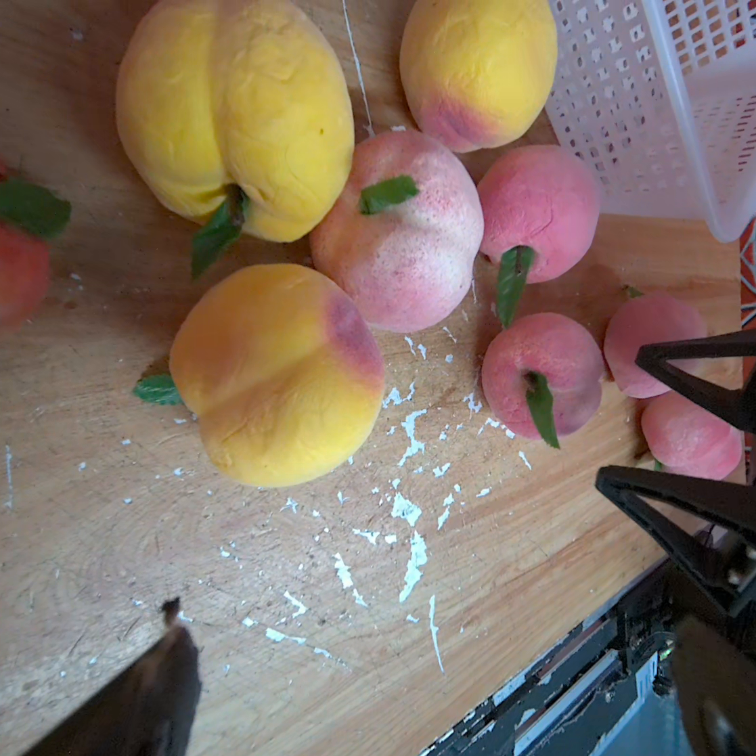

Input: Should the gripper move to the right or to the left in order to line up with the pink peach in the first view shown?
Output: right
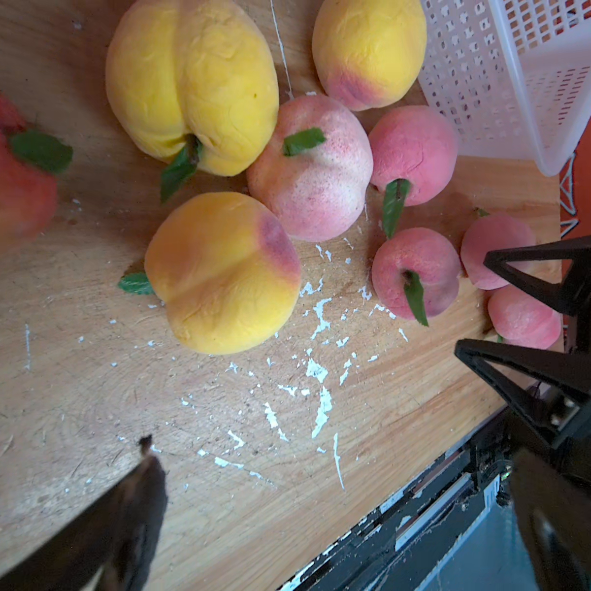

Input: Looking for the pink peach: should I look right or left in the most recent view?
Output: right
